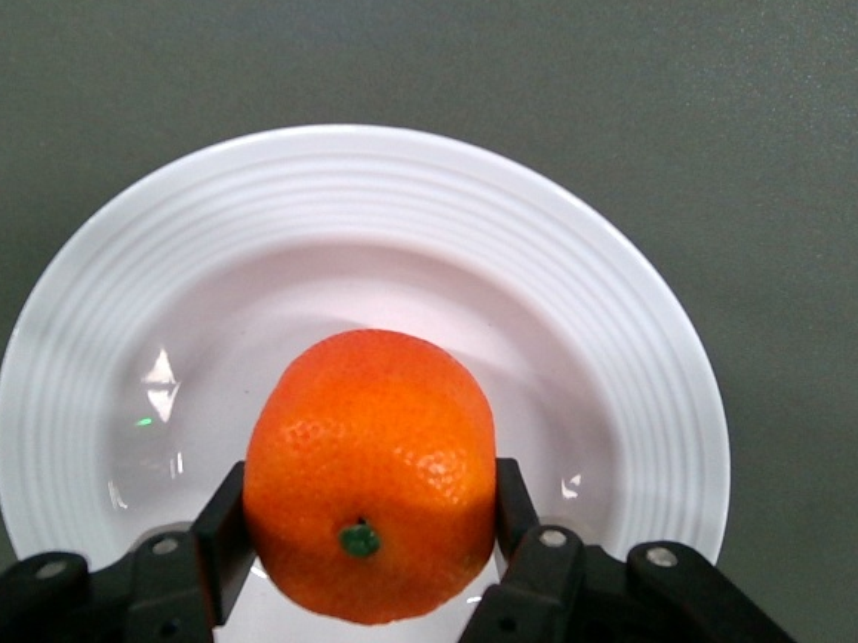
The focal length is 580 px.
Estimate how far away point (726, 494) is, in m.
0.164
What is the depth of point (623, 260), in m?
0.151
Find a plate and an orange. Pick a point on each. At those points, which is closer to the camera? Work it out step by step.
Plate: pixel (265, 243), depth ≈ 16.3 cm
Orange: pixel (371, 461), depth ≈ 12.8 cm
Compare the depths: 12.8 < 16.3
Closer to the camera: orange
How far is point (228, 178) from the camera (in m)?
0.154
